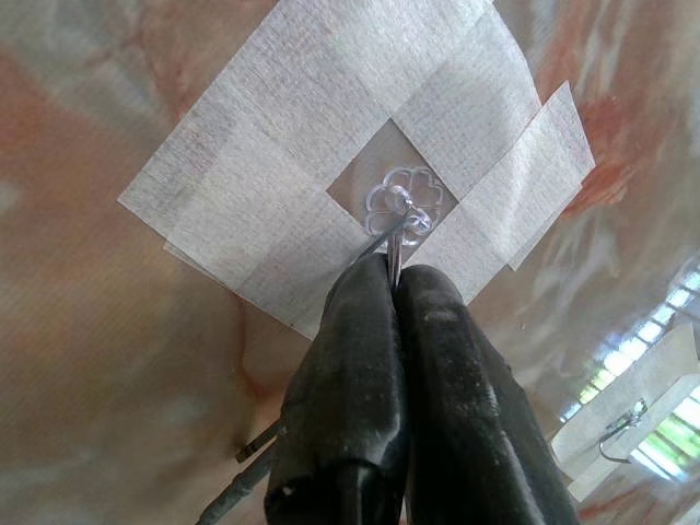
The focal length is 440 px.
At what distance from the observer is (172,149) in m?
0.085

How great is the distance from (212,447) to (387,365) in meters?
0.082

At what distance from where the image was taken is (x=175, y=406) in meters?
0.110

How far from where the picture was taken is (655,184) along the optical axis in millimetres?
156

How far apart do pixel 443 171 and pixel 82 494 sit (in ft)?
0.398

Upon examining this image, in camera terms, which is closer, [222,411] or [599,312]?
[222,411]

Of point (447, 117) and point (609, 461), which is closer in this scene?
point (447, 117)

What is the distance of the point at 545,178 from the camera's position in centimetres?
13.0

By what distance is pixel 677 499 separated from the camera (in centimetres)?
35.6

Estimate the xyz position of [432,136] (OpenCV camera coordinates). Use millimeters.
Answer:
(21, -30, 110)

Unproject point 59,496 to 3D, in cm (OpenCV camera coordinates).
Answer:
(-6.9, 5.7, 10.6)

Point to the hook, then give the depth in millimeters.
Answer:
[400,213], 115 millimeters

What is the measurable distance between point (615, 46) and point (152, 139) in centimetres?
12.0

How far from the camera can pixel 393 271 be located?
0.108 metres

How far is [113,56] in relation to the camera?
7.6 cm

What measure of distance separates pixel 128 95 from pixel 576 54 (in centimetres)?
10.8

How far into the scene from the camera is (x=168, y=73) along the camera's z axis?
81 millimetres

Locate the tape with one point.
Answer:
(275,187)

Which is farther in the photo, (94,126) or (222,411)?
(222,411)
